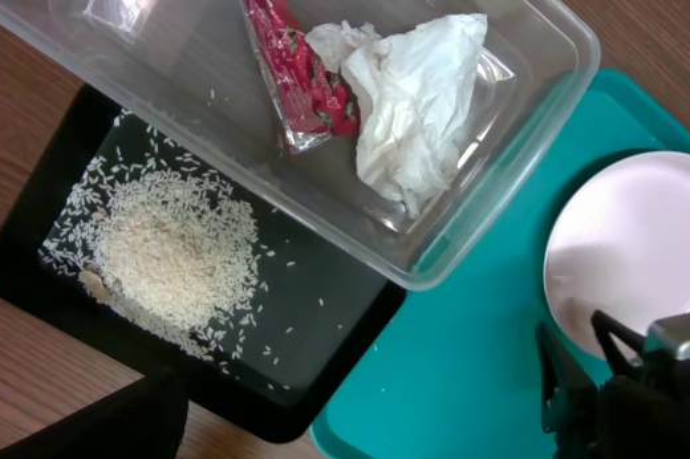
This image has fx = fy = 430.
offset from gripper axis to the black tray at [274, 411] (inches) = left 4, then down 9
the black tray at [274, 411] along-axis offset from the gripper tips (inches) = 8
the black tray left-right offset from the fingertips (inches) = left 4
